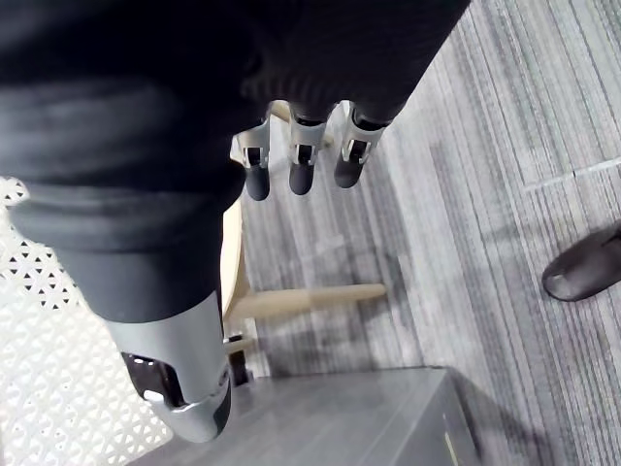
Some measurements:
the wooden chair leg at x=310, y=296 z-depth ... 40.8 cm
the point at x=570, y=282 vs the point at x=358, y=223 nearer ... the point at x=570, y=282
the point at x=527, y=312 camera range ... 46.0 cm
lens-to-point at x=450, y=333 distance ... 52.3 cm
